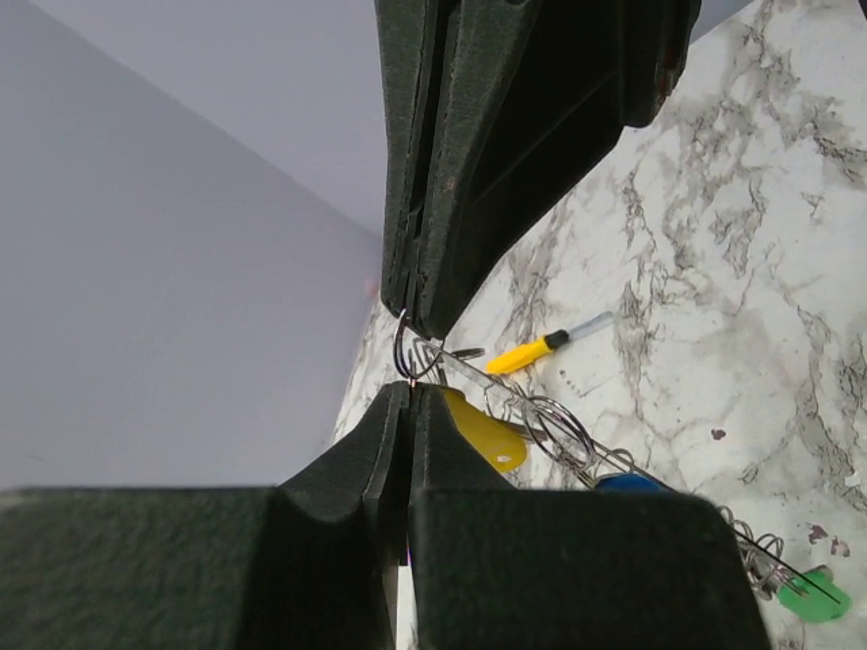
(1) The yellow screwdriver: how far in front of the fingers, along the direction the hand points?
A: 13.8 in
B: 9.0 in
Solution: B
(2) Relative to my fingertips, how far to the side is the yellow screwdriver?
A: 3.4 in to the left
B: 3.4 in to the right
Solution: B
